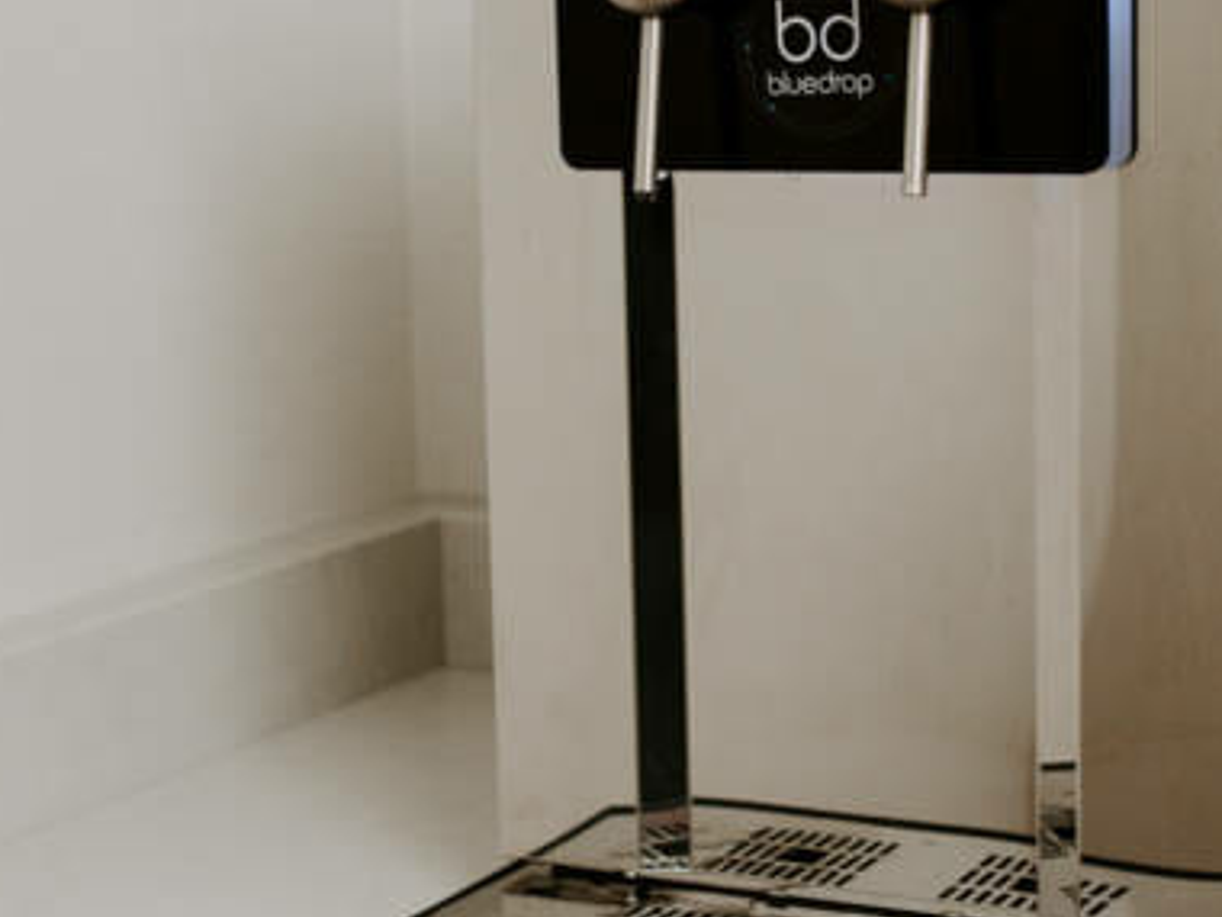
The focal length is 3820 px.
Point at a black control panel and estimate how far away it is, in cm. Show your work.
Position in the image: (840, 40)
Endpoints: (557, 27), (1130, 1)
Apparent size = sqrt((1130 - 557)^2 + (27 - 1)^2) = 574 px
True size: about 24.3 cm
Depth = focal length * true size / apparent size = 3820 * 24.3 / 574 = 161.7 cm
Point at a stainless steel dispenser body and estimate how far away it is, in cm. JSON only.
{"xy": [969, 423], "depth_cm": 167.1}
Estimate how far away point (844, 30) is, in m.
1.62
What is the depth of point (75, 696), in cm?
194.1
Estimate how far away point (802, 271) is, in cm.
168.2
